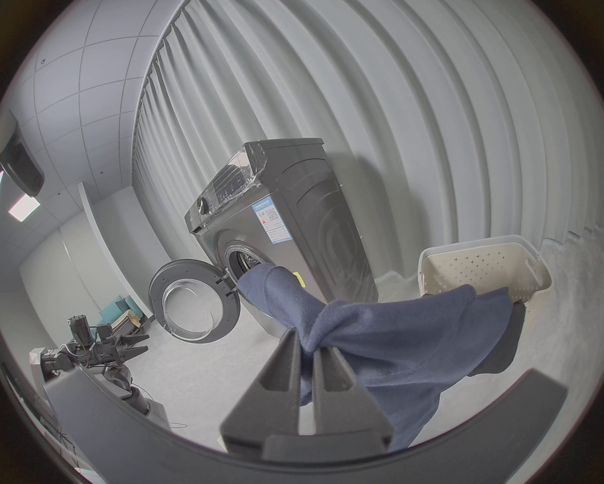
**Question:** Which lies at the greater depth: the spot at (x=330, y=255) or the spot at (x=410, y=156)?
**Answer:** the spot at (x=410, y=156)

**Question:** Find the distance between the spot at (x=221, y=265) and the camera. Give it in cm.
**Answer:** 72 cm

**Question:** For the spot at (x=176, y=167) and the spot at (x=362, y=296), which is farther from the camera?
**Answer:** the spot at (x=176, y=167)

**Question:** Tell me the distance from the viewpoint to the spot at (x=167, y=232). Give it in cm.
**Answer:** 253 cm

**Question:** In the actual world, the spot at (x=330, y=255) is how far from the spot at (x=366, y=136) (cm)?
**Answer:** 52 cm

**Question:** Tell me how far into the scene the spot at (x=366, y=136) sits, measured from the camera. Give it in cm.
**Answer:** 58 cm

